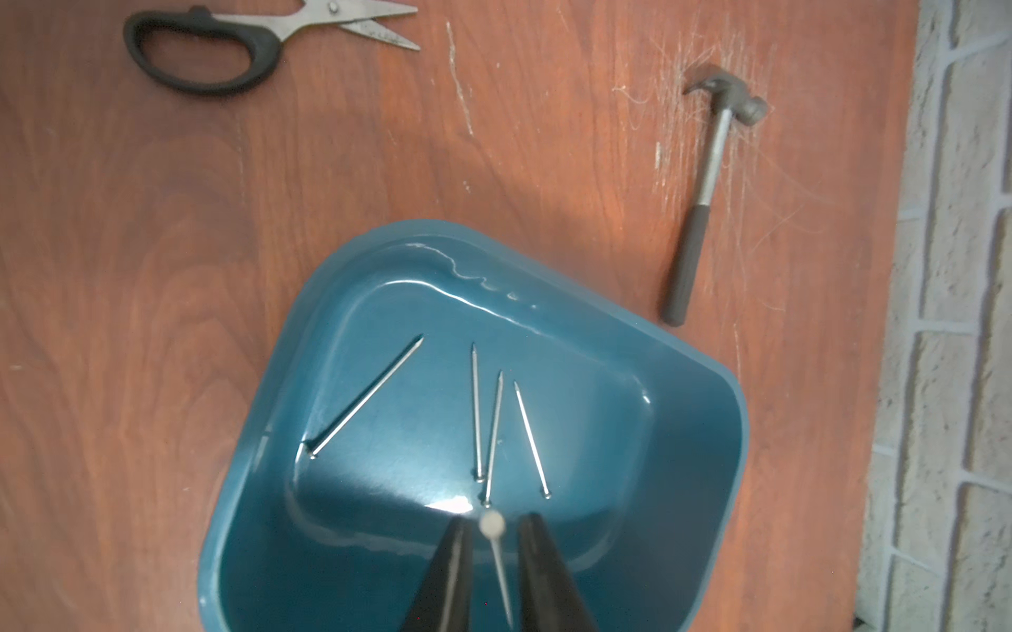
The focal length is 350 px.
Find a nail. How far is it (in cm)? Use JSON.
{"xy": [546, 492], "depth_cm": 22.5}
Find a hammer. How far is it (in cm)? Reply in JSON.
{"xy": [732, 101], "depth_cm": 25.2}
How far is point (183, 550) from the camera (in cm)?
16.1
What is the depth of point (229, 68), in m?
0.15
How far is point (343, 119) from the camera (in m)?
0.17
